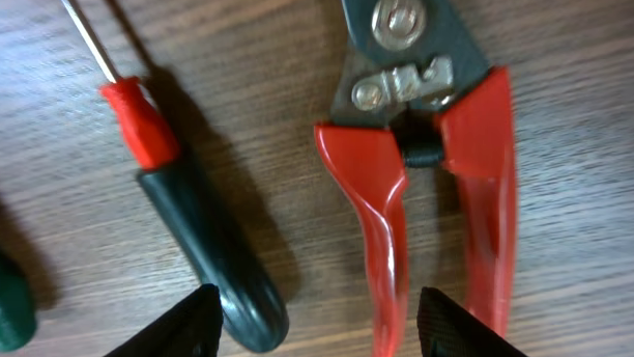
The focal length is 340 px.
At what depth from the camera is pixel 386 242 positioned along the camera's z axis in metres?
0.10

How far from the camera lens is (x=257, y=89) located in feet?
0.32

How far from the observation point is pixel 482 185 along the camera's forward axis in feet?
0.30

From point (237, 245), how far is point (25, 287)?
0.296ft

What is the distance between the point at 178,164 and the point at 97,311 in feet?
0.29

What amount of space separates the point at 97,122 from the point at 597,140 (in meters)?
0.15

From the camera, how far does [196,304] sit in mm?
78

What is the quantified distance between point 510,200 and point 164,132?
0.10 m

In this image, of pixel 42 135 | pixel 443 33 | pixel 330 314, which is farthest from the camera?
pixel 330 314

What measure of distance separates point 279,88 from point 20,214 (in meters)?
0.10

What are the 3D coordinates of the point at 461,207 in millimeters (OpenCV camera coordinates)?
(48, 9, 111)

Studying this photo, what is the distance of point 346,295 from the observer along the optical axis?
130 millimetres

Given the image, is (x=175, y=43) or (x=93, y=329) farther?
(x=93, y=329)

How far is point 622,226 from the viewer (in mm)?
114

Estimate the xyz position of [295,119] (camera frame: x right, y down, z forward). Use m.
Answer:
(-0.006, -0.018, 0.101)

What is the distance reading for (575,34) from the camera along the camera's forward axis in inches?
3.50

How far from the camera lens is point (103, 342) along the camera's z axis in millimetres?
146

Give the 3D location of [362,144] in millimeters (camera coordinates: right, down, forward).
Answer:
(12, -9, 90)

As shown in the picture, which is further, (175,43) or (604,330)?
(604,330)

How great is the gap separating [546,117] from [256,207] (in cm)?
9.4

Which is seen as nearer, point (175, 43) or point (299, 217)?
point (175, 43)

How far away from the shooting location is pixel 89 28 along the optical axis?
90 millimetres

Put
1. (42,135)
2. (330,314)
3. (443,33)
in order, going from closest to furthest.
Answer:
(443,33)
(42,135)
(330,314)
